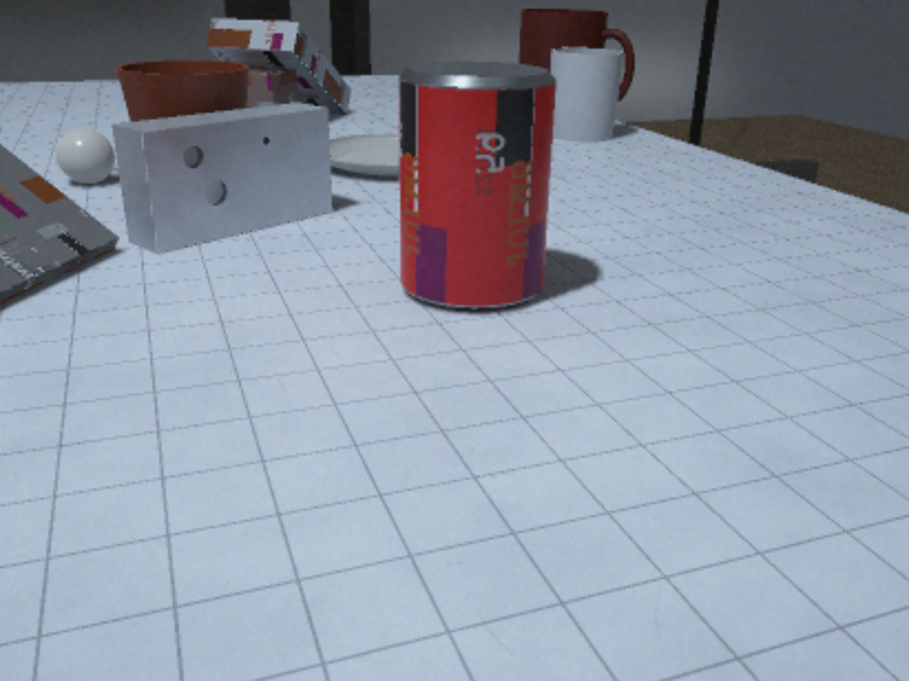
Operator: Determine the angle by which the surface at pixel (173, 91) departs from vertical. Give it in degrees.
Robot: 8 deg
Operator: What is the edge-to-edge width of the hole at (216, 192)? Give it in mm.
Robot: 15 millimeters
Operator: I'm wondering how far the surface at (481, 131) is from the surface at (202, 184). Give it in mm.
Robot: 198 millimeters
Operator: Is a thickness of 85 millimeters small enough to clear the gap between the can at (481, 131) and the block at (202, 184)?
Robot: yes
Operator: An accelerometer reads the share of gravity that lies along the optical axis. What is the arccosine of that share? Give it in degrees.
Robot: 66 deg
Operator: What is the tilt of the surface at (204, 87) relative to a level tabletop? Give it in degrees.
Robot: 82 deg
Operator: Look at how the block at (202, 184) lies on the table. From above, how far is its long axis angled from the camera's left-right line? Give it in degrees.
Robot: 48 deg
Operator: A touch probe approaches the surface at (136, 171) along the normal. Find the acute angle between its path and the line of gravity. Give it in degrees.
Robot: 89 deg
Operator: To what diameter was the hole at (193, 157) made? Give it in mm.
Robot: 13 millimeters
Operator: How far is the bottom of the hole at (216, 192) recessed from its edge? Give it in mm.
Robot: 4 millimeters
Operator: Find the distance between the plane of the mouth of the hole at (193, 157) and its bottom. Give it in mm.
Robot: 5 millimeters
